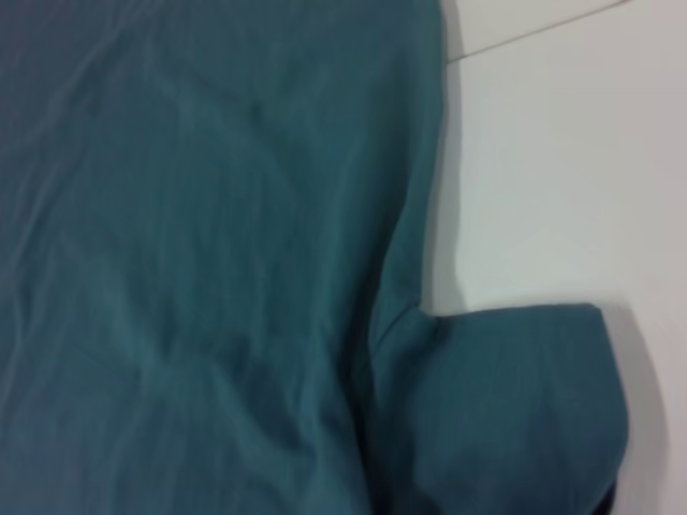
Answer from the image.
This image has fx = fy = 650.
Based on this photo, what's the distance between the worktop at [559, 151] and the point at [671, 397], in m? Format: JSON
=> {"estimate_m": 0.107}
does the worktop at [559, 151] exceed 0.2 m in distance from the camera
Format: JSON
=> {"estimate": true}
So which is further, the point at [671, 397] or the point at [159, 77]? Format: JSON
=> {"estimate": "point at [159, 77]"}
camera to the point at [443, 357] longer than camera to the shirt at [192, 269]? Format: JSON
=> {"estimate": false}
